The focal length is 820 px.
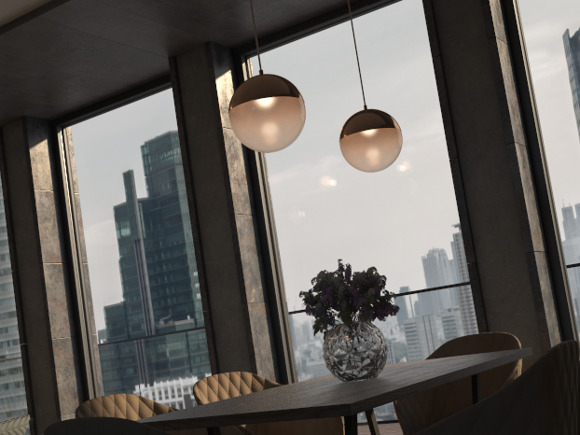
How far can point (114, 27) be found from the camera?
5.20 m

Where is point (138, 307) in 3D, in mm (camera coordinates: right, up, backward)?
(-1169, -695, -6320)

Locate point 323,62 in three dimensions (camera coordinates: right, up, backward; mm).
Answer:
(219, 1026, -5514)

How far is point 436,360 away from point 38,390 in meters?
4.27

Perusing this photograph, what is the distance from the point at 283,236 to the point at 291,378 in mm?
965

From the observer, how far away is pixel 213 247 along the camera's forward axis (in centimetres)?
561

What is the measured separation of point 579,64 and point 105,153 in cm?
365

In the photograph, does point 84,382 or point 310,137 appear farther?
point 84,382

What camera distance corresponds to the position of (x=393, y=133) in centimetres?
306

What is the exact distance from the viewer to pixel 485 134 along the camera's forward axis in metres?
4.61

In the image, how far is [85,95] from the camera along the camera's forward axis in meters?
6.39

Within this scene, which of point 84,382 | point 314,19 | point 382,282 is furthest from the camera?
point 84,382

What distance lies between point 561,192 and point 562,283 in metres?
0.51

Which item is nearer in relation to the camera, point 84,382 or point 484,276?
point 484,276

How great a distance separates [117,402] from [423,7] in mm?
3016

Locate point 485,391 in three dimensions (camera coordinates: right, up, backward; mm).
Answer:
(865, -771, -3620)

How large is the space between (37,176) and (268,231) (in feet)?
7.05

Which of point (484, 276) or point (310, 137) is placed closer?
point (484, 276)

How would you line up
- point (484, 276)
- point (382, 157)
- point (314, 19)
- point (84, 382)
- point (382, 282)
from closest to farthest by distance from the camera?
point (382, 282)
point (382, 157)
point (484, 276)
point (314, 19)
point (84, 382)

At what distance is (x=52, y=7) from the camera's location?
481 centimetres

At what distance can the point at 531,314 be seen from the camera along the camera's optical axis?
174 inches

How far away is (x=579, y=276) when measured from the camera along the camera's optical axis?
4.56m

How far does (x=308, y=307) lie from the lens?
2.72 metres
